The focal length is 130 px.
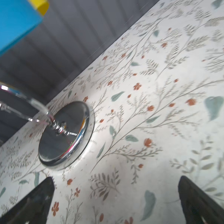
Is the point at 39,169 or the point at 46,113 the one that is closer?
the point at 46,113

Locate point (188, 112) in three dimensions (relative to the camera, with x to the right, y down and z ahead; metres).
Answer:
(0.100, 0.001, 0.161)

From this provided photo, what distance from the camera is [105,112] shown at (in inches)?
10.01

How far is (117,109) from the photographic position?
23.8 cm

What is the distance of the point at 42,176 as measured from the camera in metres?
0.26

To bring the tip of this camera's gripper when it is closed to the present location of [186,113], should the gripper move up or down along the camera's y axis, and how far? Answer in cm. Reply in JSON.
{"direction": "up", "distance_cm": 4.9}

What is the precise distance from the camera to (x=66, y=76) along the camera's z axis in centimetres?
47.1

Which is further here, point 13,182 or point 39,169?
point 13,182

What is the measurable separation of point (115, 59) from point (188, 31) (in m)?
0.17

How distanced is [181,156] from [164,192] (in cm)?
4.2

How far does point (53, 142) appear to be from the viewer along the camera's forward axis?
263mm

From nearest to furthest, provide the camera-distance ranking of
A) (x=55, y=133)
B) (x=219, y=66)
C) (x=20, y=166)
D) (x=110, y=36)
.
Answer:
(x=219, y=66), (x=55, y=133), (x=20, y=166), (x=110, y=36)

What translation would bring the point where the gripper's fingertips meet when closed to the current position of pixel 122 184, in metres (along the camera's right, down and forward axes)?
(0.011, 0.036, 0.068)

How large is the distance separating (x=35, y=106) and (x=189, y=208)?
0.723 feet

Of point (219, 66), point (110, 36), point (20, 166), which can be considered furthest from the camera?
point (110, 36)

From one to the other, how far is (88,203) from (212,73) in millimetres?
241

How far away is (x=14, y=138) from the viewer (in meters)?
0.45

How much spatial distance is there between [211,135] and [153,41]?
9.30 inches

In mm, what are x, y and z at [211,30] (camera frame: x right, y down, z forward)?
(172, -132, 212)

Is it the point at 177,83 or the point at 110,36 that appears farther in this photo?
the point at 110,36

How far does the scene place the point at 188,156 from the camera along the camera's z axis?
136 millimetres

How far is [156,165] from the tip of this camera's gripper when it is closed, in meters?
0.08

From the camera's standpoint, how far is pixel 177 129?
0.518ft

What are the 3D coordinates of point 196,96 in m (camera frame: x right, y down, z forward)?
(0.115, -0.019, 0.166)

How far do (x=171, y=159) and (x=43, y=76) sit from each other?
460 millimetres

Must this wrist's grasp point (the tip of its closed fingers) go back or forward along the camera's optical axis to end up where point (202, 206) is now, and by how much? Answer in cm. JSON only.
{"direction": "back", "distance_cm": 2.6}

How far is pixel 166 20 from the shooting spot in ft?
1.01
